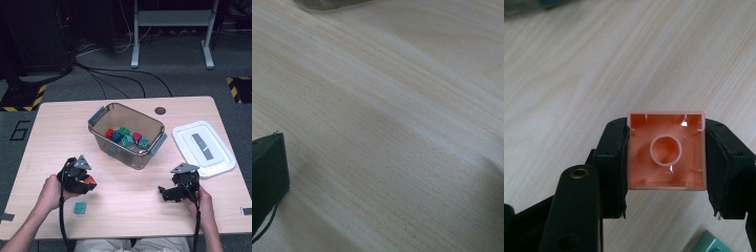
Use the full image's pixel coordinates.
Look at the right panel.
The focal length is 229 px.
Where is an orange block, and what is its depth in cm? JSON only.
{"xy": [666, 151], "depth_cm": 9.7}
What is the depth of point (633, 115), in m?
0.098
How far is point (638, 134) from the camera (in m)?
0.100
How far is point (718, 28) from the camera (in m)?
0.179
